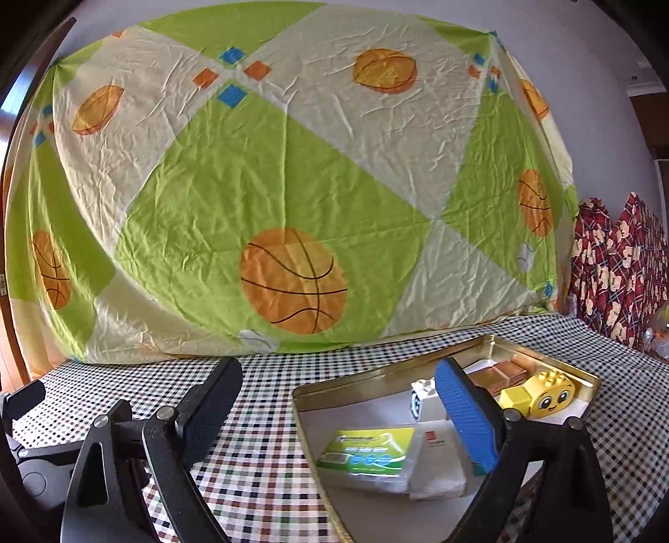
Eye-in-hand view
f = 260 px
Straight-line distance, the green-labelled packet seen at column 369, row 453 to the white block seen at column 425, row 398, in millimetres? 91 millimeters or so.
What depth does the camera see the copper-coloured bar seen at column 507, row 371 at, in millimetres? The depth is 258 millimeters.
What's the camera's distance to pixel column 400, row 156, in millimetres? 373 millimeters, roughly.
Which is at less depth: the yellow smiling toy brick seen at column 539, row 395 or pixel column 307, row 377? The yellow smiling toy brick seen at column 539, row 395.
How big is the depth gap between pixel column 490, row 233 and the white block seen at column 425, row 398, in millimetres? My estimate is 210 millimeters.
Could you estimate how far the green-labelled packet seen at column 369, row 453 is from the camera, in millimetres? It's roughly 153 millimeters from the lens.
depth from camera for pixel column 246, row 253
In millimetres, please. About 351 millimeters from the camera.
